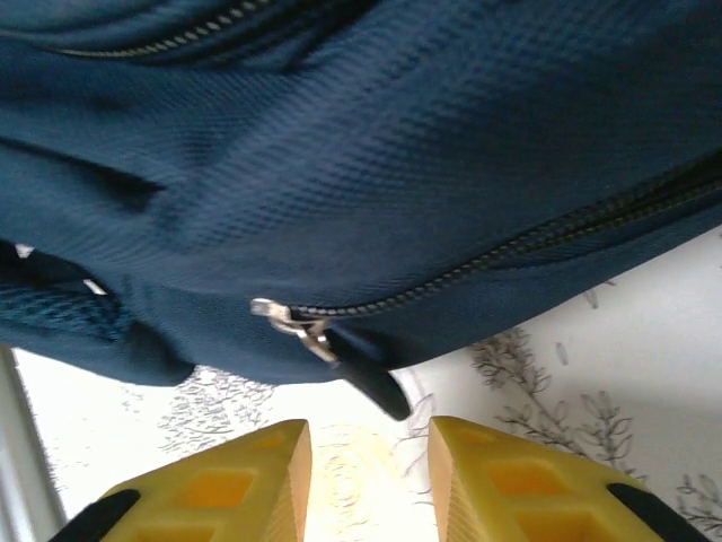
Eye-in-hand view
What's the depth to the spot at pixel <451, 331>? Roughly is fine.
I'd say 0.09 metres.
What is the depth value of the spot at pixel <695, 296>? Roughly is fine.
0.11 metres from the camera.
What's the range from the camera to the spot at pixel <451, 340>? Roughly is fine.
About 0.09 metres.
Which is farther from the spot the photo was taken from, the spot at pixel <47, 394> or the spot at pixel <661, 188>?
The spot at pixel <47, 394> lies farther out.
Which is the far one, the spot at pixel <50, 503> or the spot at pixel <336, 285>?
The spot at pixel <50, 503>, it's more distant.
